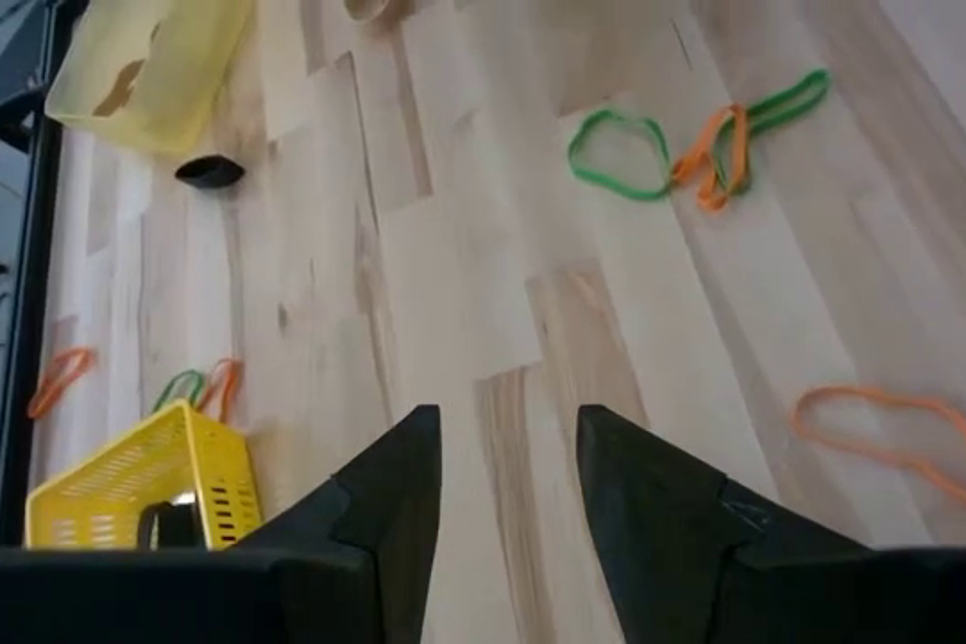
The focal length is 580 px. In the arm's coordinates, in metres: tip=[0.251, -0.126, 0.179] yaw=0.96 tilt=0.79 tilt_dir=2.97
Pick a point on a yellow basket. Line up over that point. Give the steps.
Yellow basket: pixel (172, 439)
Going straight down, the gripper lands at: (640, 491)
Gap right in the picture ≈ -0.278 m
Gap up in the picture ≈ 0.038 m
Picture right, in the arm's axes = (cos(yaw), sin(yaw)) = (cos(0.96), sin(0.96)) = (0.574, 0.819)
Picture up, in the arm's axes = (-sin(yaw), cos(yaw)) = (-0.819, 0.574)
Move = gap right × picture right + gap up × picture up = -0.278 × (0.574, 0.819) + 0.038 × (-0.819, 0.574) = (-0.191, -0.206) m
Target = tip + move = (0.251, -0.126) + (-0.191, -0.206) = (0.060, -0.332) m
Distance to move = √((-0.191)² + (-0.206)²) = 0.281 m
Already lined up (within 0.02 m)? 0.281 ≥ 0.02, so no
